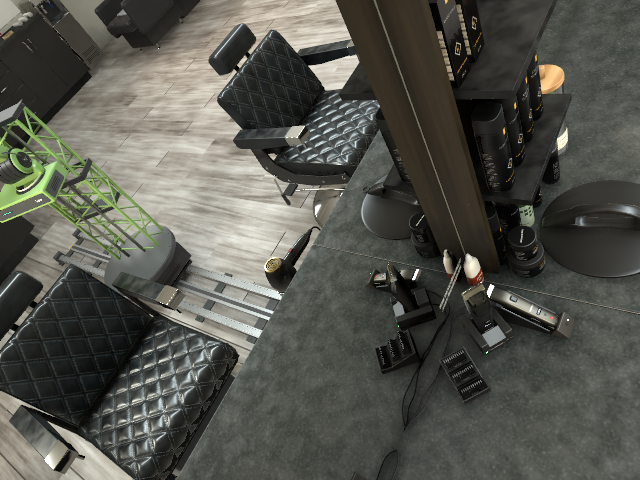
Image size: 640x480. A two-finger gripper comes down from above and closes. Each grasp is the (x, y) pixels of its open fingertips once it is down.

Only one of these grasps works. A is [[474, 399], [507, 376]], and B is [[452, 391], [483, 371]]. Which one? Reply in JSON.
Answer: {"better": "B", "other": "finger_hits_object"}

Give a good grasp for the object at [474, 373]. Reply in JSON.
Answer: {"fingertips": [[446, 379], [476, 360]]}

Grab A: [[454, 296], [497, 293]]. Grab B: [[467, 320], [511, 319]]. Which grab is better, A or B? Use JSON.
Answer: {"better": "A", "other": "slips"}

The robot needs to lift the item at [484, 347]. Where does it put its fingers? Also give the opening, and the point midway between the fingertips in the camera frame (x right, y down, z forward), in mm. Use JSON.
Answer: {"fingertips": [[459, 304], [488, 286]], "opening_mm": 67, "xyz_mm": [308, 111, 972]}

